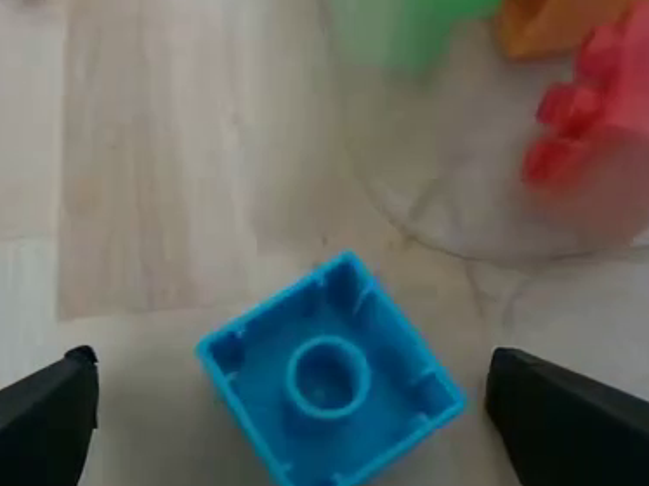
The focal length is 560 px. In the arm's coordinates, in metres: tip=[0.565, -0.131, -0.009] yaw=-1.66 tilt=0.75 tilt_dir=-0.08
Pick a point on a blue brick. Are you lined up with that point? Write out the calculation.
Blue brick: pixel (332, 379)
Where the gripper would land if lowered vertically: (298, 372)
Gap right in the picture ≈ 0.004 m
Gap up in the picture ≈ -0.004 m
Picture right, in the arm's axes = (cos(yaw), sin(yaw)) = (cos(-1.66), sin(-1.66)) = (-0.089, -0.996)
Picture up, in the arm's axes = (-sin(yaw), cos(yaw)) = (0.996, -0.089)
Move = gap right × picture right + gap up × picture up = 0.004 × (-0.089, -0.996) + (-0.004) × (0.996, -0.089) = (-0.004, -0.004) m
New position = tip + move = (0.565, -0.131) + (-0.004, -0.004) = (0.561, -0.135) m
Distance to move = √((-0.004)² + (-0.004)²) = 0.006 m
Lined up (within 0.02 m)? 0.006 < 0.02, so yes
